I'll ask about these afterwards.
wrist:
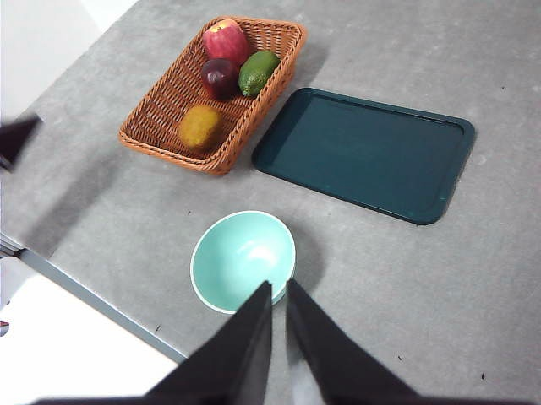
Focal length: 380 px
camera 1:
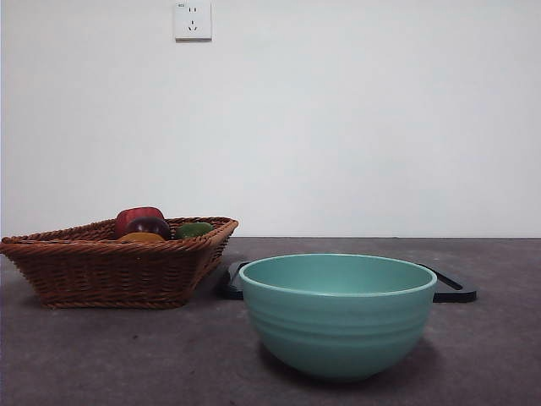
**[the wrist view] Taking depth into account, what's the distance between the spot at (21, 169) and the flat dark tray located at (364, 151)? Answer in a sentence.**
The Euclidean distance from the spot at (21, 169) to the flat dark tray located at (364, 151) measures 59.0 centimetres.

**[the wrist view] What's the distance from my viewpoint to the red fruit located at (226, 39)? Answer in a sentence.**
The range from the camera to the red fruit located at (226, 39) is 59.9 centimetres.

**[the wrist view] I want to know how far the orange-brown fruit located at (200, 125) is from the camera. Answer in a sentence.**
Relative to the camera, the orange-brown fruit located at (200, 125) sits at a depth of 54.1 centimetres.

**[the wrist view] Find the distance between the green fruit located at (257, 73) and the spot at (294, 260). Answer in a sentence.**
The actual distance between the green fruit located at (257, 73) and the spot at (294, 260) is close to 29.7 centimetres.

